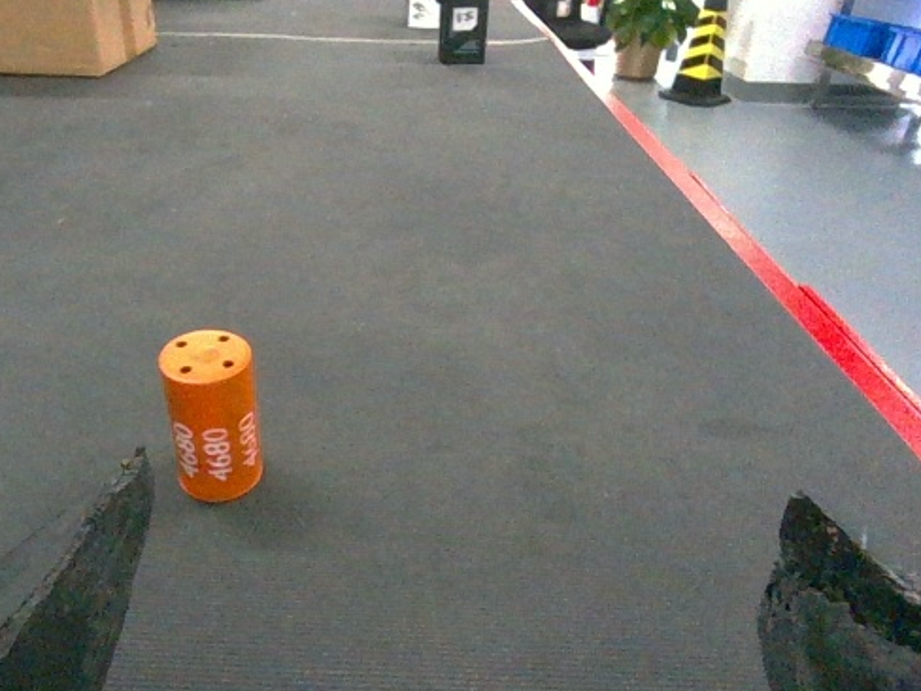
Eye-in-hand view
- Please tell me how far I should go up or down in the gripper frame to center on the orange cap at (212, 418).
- down 155 millimeters
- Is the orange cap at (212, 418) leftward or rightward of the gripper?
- left
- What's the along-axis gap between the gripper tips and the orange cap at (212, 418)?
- 217 millimeters
